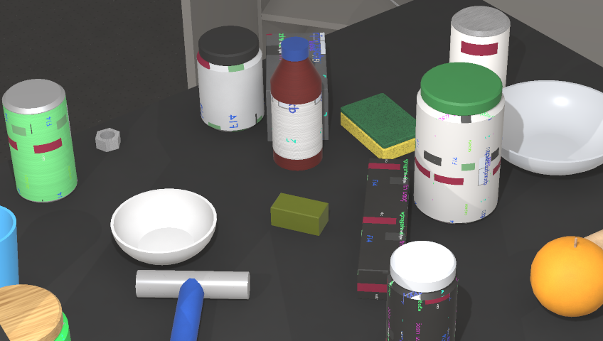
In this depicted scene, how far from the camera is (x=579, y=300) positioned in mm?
1337

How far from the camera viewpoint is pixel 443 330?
1295 millimetres

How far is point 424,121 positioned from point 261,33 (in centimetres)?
113.8

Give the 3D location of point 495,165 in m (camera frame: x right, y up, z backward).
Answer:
(0.201, 0.005, -1.473)

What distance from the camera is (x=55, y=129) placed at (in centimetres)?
149.6

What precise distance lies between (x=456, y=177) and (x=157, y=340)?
347 mm

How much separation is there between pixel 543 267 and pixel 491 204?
0.531ft

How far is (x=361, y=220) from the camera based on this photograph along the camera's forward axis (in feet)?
4.948

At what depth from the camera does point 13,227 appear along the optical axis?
134.1cm

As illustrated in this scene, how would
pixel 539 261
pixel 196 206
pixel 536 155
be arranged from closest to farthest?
pixel 539 261
pixel 196 206
pixel 536 155

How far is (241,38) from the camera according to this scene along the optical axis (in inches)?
63.63

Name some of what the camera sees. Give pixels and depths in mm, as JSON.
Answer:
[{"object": "hammer", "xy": [191, 293], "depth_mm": 1378}, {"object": "nut", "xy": [108, 140], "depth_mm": 1616}]

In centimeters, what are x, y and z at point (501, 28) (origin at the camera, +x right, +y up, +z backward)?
(22.3, 15.8, -159.0)

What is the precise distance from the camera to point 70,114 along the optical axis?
328.7 centimetres

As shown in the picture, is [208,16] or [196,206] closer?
[196,206]

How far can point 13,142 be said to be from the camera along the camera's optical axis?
4.940 feet

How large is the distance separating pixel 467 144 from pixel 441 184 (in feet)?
0.188

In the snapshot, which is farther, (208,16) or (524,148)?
(208,16)
